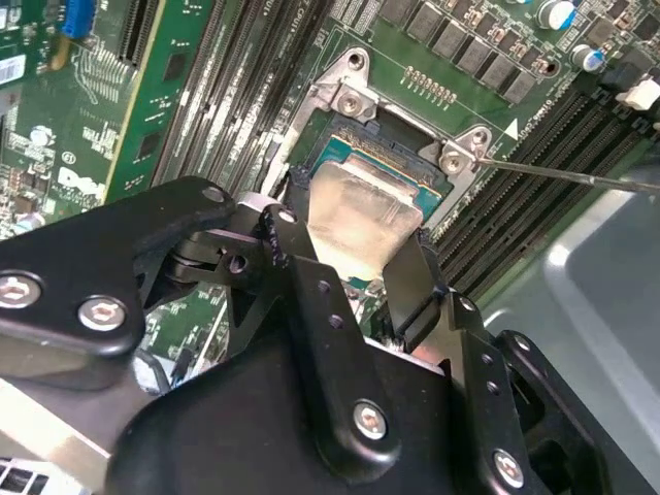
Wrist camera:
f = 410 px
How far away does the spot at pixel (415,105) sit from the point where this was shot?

5.9 inches

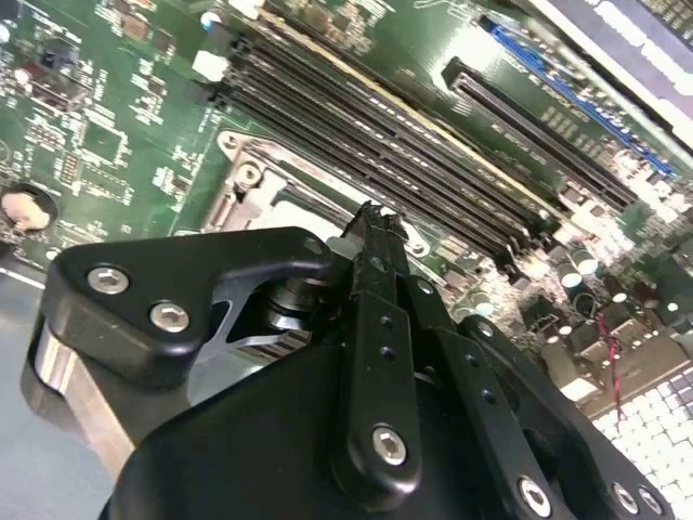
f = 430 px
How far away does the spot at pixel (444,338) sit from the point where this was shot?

3.8 inches

